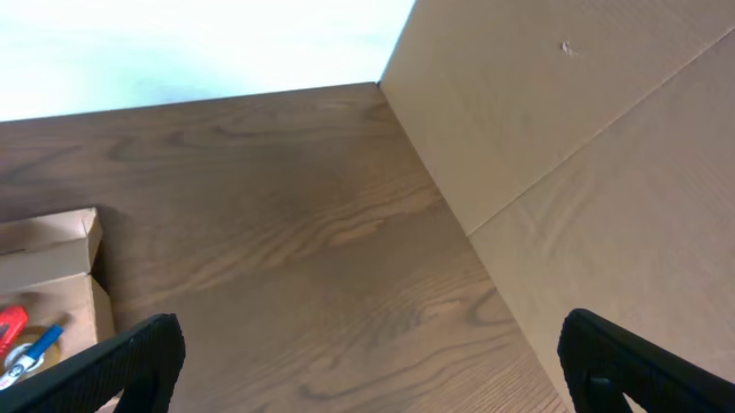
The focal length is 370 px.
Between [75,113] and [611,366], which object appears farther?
[75,113]

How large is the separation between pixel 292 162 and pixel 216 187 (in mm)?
145

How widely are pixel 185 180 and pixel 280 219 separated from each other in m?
0.169

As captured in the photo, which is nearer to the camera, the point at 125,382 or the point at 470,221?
the point at 125,382

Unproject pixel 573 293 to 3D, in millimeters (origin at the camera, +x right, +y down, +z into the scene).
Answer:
(320, 135, 565)

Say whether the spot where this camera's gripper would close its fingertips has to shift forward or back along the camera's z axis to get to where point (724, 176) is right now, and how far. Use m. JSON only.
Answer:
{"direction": "forward", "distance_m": 0.284}

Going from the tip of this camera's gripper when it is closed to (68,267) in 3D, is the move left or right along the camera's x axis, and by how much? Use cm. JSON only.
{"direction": "left", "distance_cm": 34.6}

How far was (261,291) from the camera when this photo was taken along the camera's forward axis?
0.568 meters

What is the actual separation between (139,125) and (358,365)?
1.780ft

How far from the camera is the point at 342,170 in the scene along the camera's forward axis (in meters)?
0.730

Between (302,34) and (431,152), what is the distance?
0.337m

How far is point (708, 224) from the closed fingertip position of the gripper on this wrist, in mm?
482

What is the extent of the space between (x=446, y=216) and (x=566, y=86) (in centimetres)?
33.5

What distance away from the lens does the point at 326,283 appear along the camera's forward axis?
608mm

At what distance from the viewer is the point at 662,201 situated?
0.432m

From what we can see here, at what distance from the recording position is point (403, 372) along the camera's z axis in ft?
1.897

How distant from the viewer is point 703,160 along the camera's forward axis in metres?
0.389

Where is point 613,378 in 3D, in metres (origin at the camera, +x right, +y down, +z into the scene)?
(0.052, 0.036, 0.077)

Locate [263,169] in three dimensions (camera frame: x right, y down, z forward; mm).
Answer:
(-182, -64, 675)

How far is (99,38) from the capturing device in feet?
1.721

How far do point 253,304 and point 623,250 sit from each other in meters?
0.518

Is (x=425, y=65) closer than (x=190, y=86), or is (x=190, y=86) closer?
(x=190, y=86)

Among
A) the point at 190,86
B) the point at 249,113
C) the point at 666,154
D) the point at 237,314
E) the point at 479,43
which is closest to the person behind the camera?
the point at 666,154

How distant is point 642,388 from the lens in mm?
69

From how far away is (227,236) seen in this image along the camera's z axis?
0.593 m

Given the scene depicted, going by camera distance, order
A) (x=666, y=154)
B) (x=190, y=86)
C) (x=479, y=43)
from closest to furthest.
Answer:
1. (x=666, y=154)
2. (x=479, y=43)
3. (x=190, y=86)

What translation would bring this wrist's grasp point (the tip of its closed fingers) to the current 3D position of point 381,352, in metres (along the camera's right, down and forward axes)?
(0.028, 0.197, 0.488)
